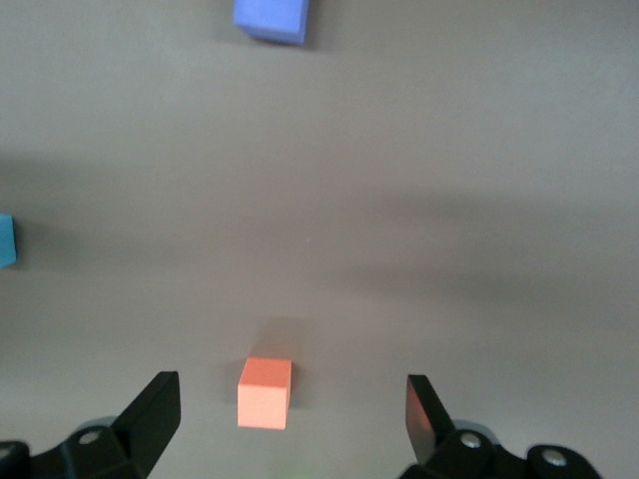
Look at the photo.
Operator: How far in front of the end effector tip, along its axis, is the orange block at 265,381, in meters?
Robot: Around 0.306 m forward.
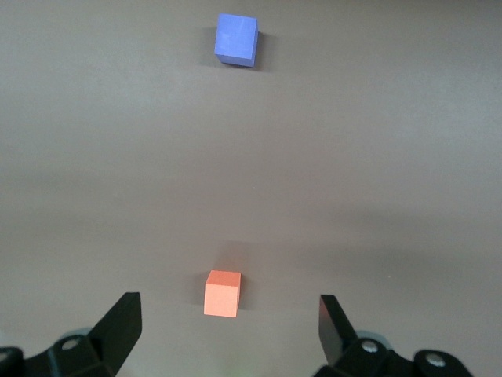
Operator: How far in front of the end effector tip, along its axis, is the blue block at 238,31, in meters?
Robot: Around 0.334 m forward.
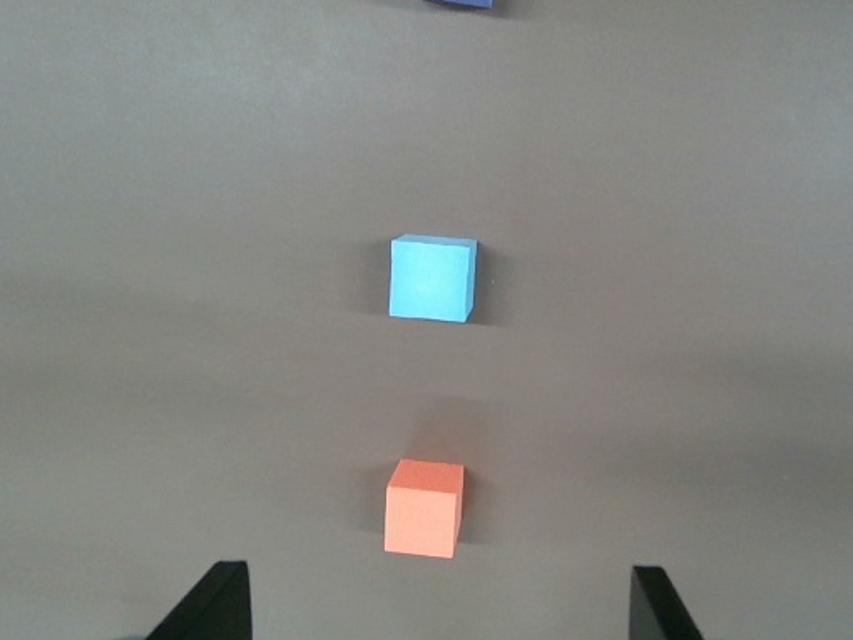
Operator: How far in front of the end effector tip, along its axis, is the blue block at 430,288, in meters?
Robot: Around 0.349 m forward.
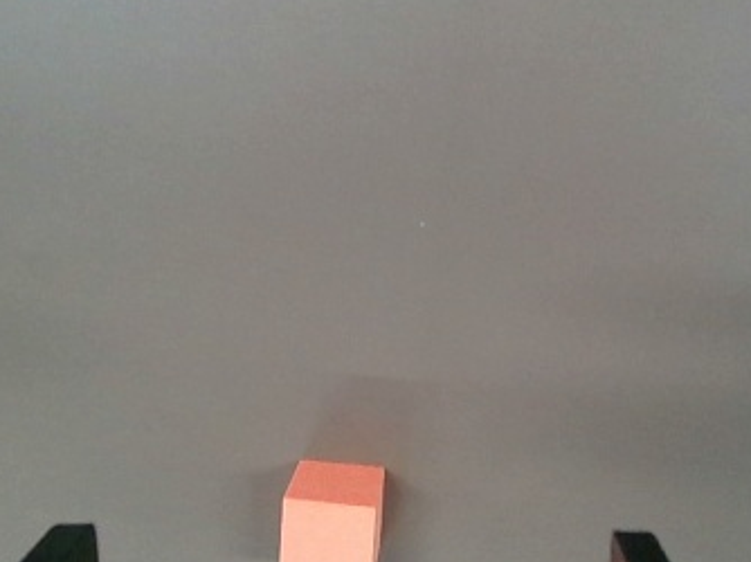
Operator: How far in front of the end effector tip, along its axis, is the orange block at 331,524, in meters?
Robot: Around 0.378 m forward.
